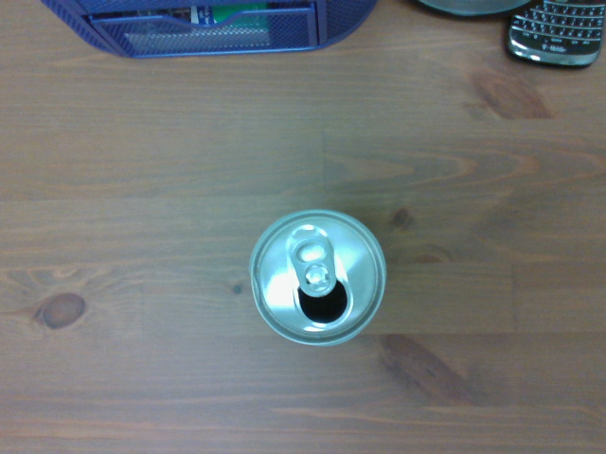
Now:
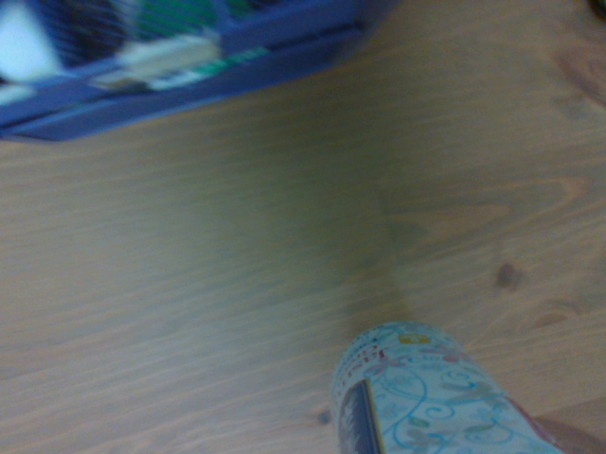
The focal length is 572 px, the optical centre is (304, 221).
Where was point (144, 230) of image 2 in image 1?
[162, 123]
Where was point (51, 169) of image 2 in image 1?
[117, 71]
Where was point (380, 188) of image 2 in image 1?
[324, 133]
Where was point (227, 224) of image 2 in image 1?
[216, 133]
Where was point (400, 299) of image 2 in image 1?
hidden
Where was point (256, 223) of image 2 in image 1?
[234, 137]
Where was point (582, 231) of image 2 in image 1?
[466, 199]
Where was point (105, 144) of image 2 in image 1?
[153, 62]
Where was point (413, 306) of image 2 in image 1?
hidden
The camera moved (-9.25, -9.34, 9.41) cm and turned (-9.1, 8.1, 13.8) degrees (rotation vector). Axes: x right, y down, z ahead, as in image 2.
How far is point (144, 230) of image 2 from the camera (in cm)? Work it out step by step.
Match in image 1: (162, 123)
Lens distortion: small
Without the rotation = (162, 123) rotated by (9.1, -8.1, -13.8) degrees = (33, 70)
Parallax in y = 70 - 230 = -160 px
Pixels from centre = 70 - 221 = -151 px
Depth = (focal length * move down - pixels from centre * move ahead) / parallax = (572 * (-9.34) - (-151) * 9.41) / (-160) = (-5342.48 - (-1420.91)) / (-160) = -3921.57 / (-160) = 24.5 cm
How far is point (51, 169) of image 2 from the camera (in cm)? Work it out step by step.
Match in image 1: (117, 71)
Lens distortion: small
Without the rotation = (117, 71) rotated by (9.1, -8.1, -13.8) degrees = (-36, 23)
Parallax in y = 23 - 169 = -146 px
Pixels from centre = 23 - 221 = -198 px
Depth = (focal length * move down - pixels from centre * move ahead) / parallax = (572 * (-9.34) - (-198) * 9.41) / (-146) = (-5342.48 - (-1863.18)) / (-146) = -3479.3 / (-146) = 23.8 cm
